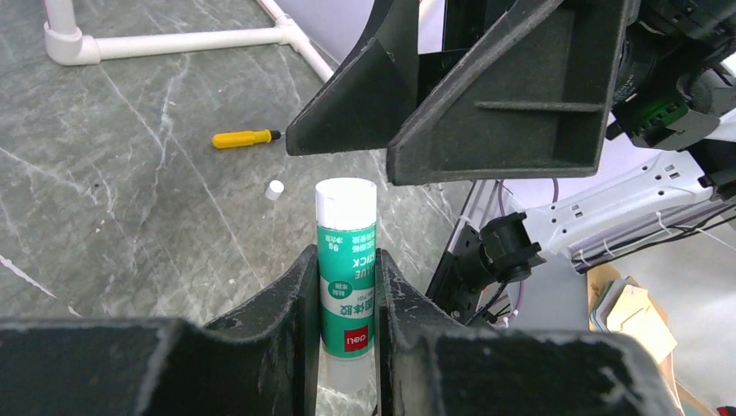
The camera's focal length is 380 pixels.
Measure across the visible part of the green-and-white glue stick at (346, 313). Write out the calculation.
True size ≈ 7.5 cm
Endpoints: (346, 178), (346, 393)
Apparent size = 393 − 178 = 215 px
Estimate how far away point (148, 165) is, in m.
0.449
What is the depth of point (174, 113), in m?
0.503
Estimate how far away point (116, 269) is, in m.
0.377
